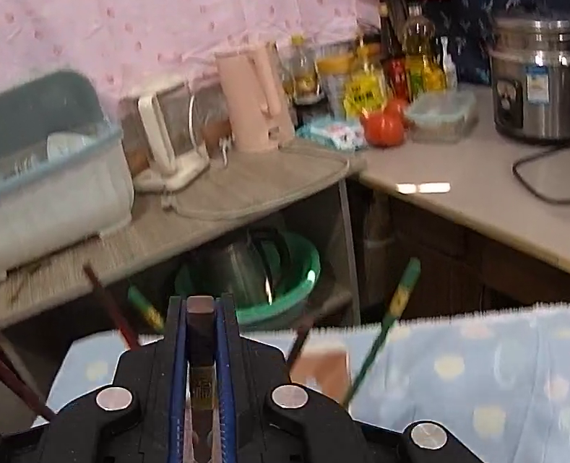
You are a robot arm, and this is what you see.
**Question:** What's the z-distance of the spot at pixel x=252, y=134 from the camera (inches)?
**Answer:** 40.5 inches

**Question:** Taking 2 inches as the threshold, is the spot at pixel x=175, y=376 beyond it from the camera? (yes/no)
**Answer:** Yes

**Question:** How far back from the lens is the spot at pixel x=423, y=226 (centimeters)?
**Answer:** 98.9 centimeters

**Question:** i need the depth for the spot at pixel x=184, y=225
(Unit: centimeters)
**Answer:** 79.2 centimeters

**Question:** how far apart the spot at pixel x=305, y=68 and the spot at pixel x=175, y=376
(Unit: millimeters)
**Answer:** 1188 millimeters

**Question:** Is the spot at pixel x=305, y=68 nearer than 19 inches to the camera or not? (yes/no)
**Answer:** No

